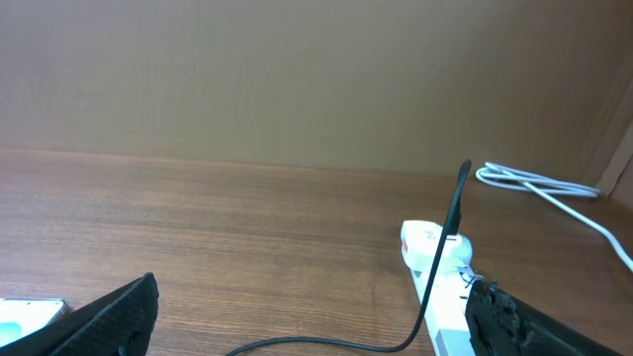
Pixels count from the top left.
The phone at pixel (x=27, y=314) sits 33.2 cm from the gripper's fingertips.
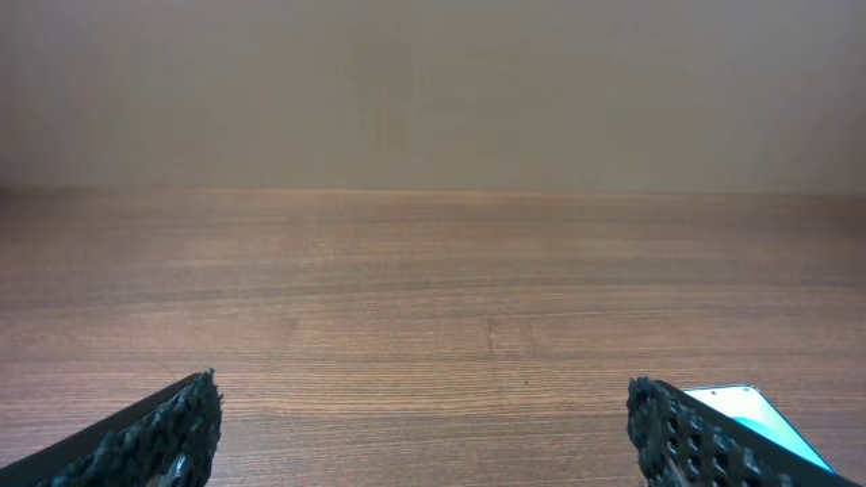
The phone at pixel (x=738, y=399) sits 31.2 cm from the gripper's fingertips.
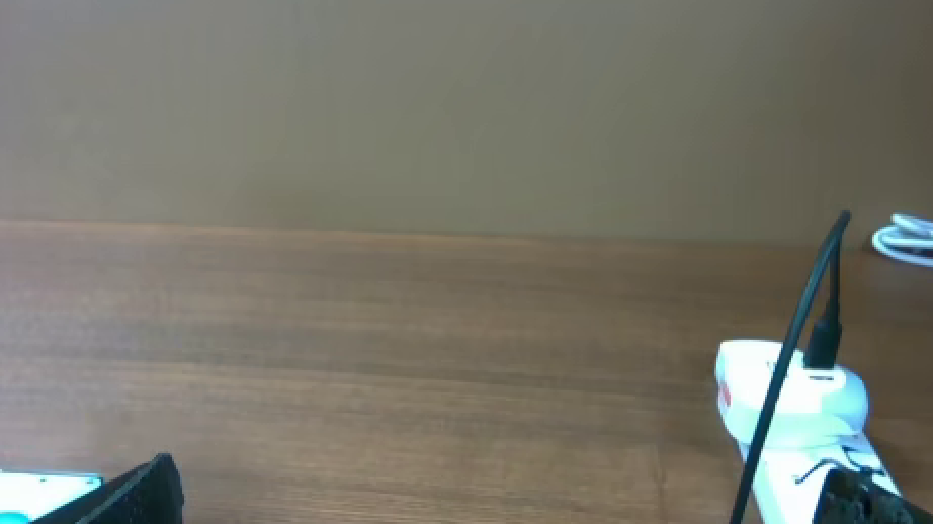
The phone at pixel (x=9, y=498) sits 34.7 cm from the gripper's fingertips.
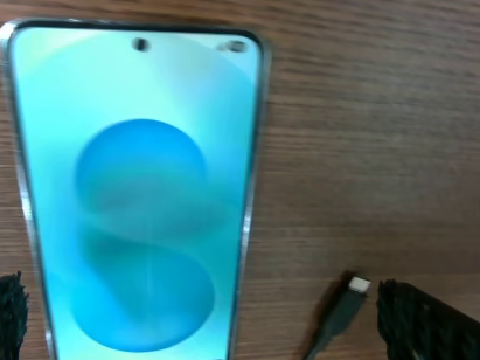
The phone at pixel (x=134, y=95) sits 5.8 cm from the gripper's fingertips.
